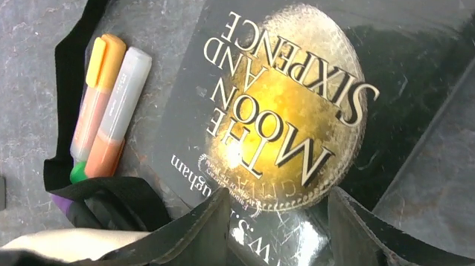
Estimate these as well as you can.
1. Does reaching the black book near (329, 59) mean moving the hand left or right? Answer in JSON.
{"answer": "right"}
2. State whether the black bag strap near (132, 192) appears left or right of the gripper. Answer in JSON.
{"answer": "left"}
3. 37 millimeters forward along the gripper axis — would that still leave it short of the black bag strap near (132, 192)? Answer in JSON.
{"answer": true}
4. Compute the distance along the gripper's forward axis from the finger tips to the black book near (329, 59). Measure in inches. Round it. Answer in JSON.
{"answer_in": 2}
